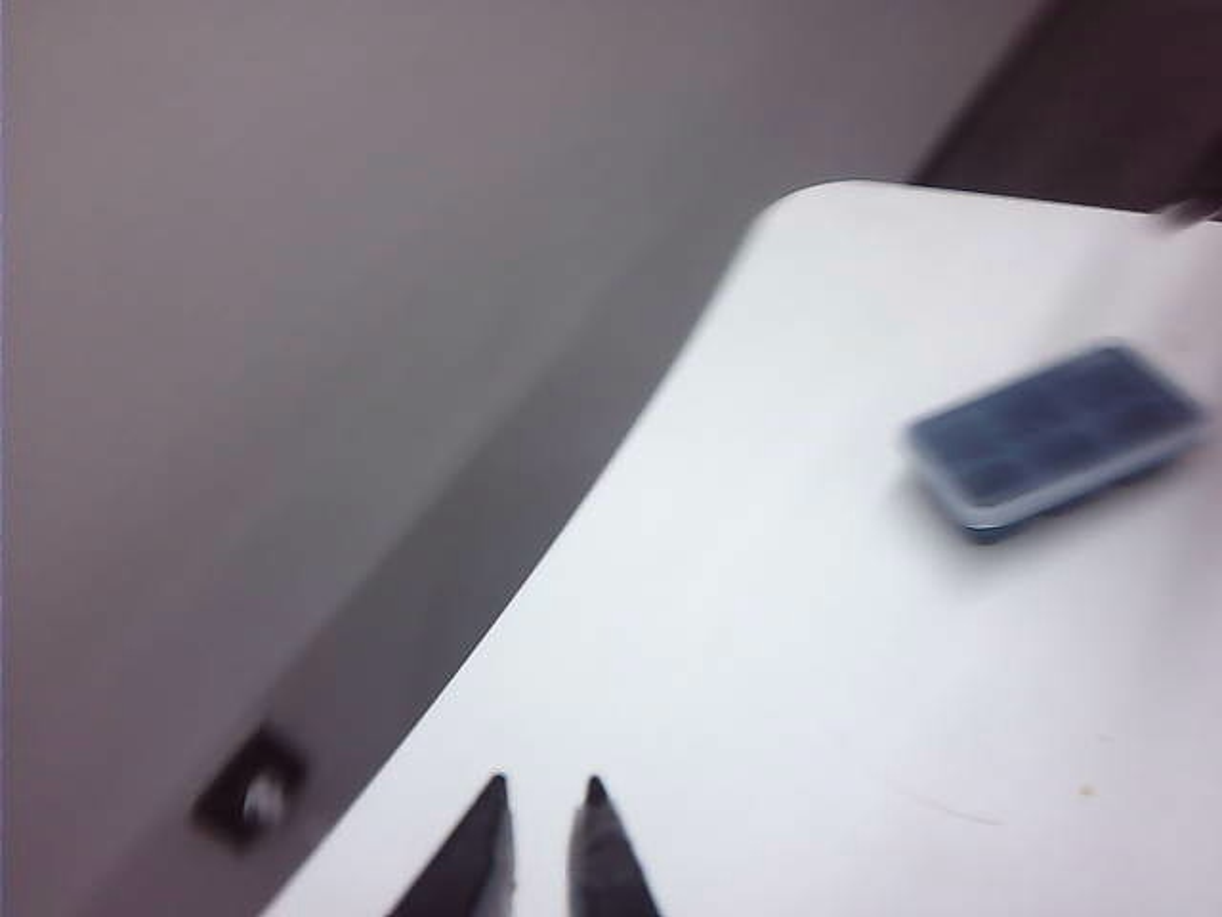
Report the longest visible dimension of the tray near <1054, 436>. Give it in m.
I make the tray near <1054, 436> about 0.119 meters.
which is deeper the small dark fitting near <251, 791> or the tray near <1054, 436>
That's the small dark fitting.
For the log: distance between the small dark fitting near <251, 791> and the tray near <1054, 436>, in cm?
approx 69.5 centimeters
